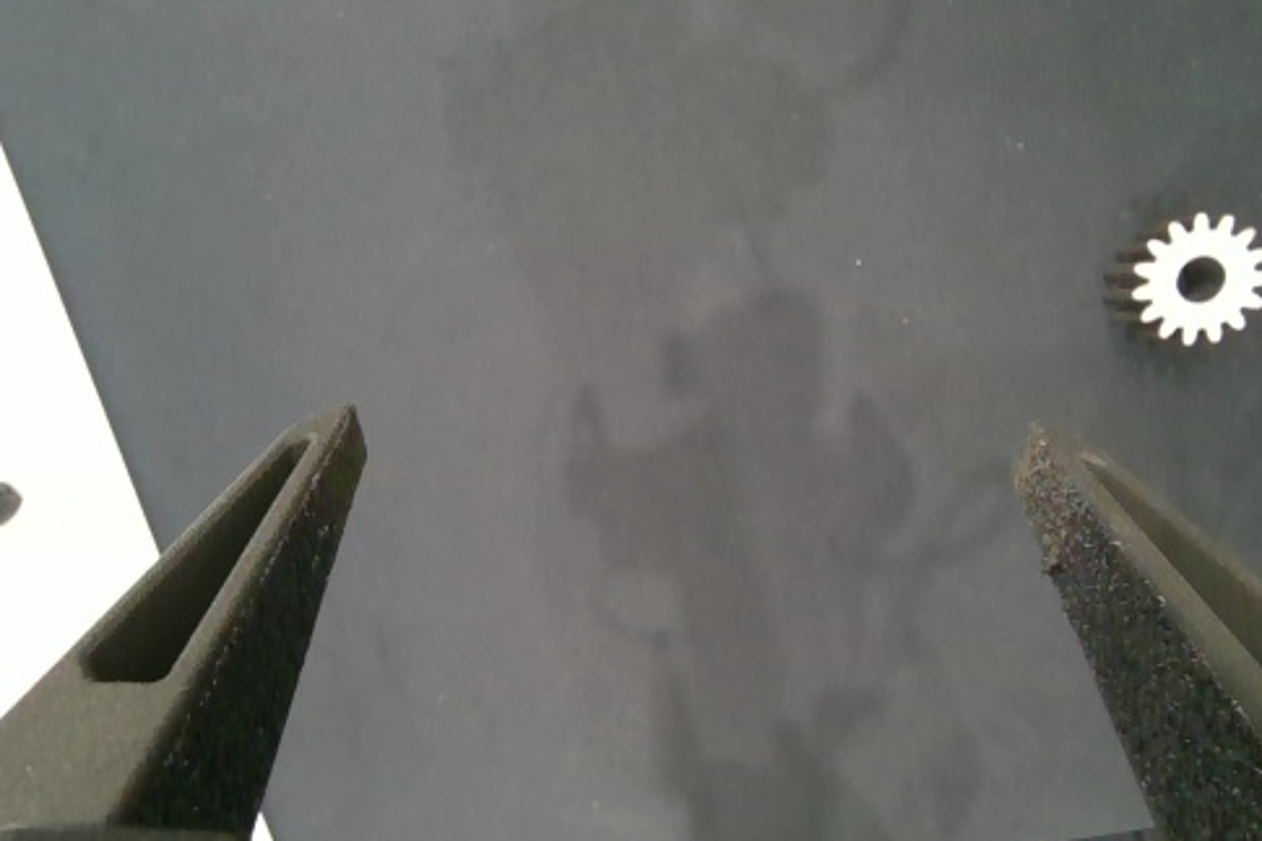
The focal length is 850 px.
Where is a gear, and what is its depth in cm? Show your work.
Location: (1187, 282)
Edges: (1166, 238), (1225, 324)
Size in pixels = √((1225 − 1166)² + (324 − 238)²) = 104 px
True size ≈ 3.6 cm
Distance = focal length × true size ÷ size in pixels = 850 × 3.6 ÷ 104 = 29.4 cm
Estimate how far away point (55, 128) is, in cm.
34.8
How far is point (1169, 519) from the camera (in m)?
0.101
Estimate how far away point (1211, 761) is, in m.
0.081
